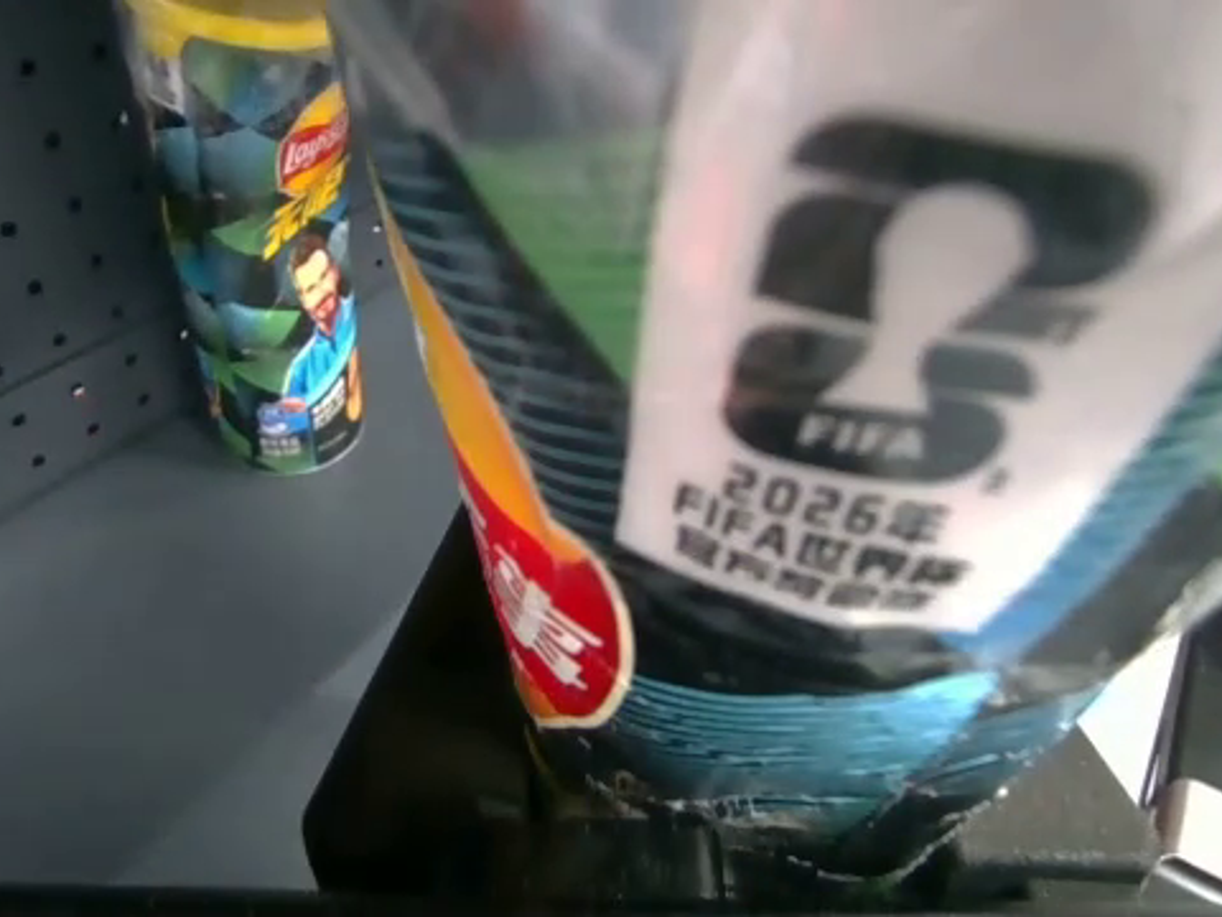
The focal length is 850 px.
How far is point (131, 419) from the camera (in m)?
0.357
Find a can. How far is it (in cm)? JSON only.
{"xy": [230, 59], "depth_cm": 22.6}
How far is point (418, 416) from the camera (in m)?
0.416
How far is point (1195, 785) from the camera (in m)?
0.432
